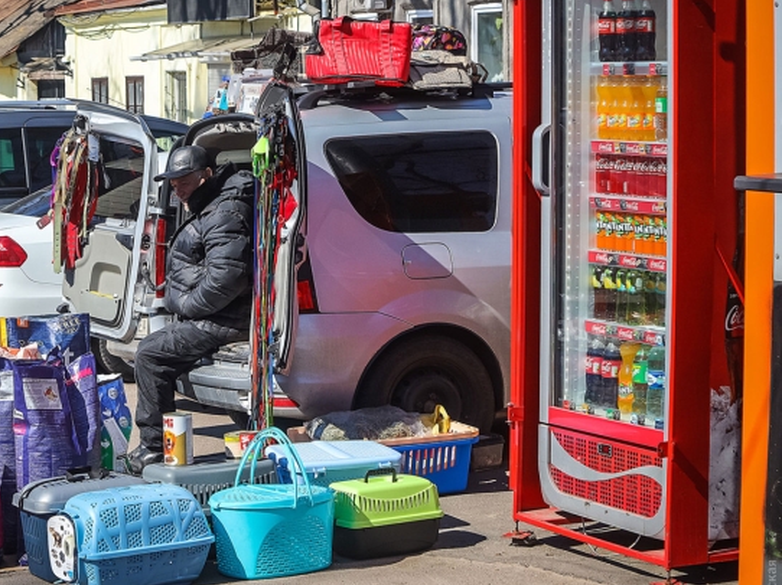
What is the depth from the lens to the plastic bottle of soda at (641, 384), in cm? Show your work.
Opposite edges: (641, 344), (638, 424)
True size across the line of sight: about 33.4 cm
Size in pixels = sqrt((641 - 638)^2 + (424 - 344)^2) = 80 px
Focal length: about 1400 px
Distance from the camera = focal length * true size / size in pixels = 1400 * 33.4 / 80 = 584.5 cm
